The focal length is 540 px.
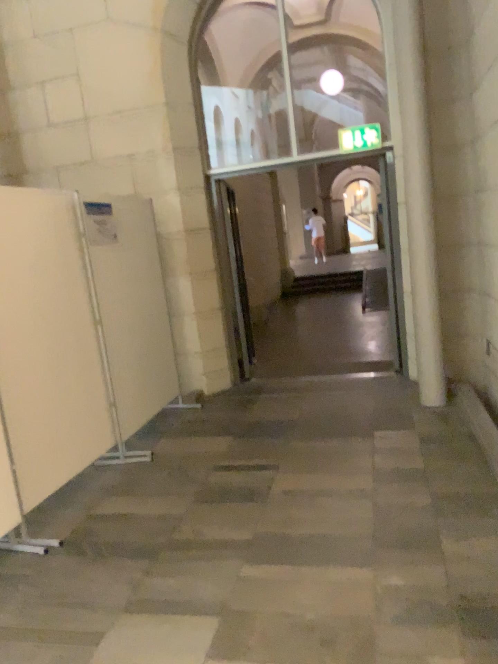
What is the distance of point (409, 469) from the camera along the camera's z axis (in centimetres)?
328

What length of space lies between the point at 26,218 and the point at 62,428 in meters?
1.29

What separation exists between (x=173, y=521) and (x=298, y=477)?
82 centimetres

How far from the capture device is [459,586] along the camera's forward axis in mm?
2213

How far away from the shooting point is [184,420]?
4.65 metres

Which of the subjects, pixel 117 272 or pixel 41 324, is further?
pixel 117 272

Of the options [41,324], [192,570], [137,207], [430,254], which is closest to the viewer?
[192,570]

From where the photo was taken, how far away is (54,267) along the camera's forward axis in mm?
3404

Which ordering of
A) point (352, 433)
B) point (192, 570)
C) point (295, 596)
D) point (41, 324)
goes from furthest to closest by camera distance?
1. point (352, 433)
2. point (41, 324)
3. point (192, 570)
4. point (295, 596)

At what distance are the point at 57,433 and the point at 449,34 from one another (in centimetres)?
383

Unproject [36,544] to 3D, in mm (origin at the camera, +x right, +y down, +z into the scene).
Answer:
(-1125, 1130, 2863)

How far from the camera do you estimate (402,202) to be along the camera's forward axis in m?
4.21

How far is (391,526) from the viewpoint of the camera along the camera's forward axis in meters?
2.69

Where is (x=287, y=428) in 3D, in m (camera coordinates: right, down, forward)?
(0.30, 0.76, 4.23)

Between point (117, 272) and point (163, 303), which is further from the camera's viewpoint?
point (163, 303)

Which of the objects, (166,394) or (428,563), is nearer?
(428,563)

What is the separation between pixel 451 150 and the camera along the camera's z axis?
4.55 meters

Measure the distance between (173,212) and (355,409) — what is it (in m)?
2.40

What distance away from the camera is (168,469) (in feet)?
12.2

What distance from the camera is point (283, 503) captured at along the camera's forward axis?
3.06m

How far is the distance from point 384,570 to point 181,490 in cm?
143

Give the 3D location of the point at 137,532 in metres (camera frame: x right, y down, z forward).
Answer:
(-0.60, 1.08, 2.92)

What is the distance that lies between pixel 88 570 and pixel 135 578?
0.86 ft
